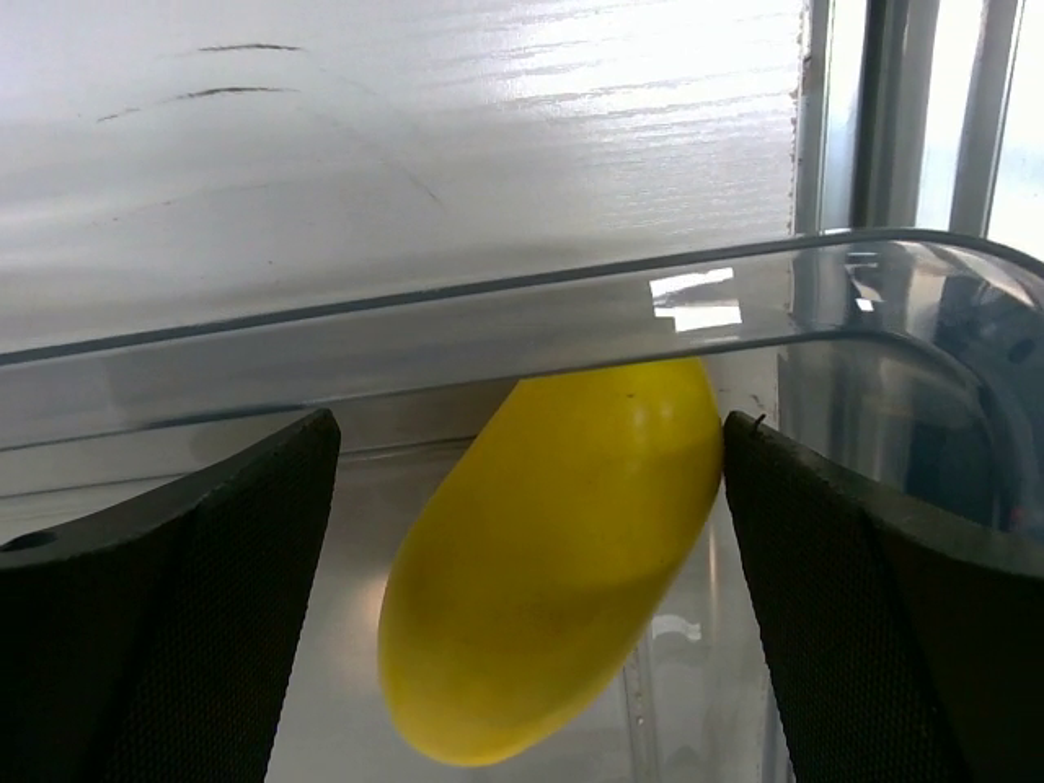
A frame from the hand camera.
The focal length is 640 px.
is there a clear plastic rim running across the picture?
yes, there is
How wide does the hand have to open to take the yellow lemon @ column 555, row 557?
About 54 mm.
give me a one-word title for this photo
grasp
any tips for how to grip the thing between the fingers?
gently, around its middle
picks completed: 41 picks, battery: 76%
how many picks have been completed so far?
41 picks
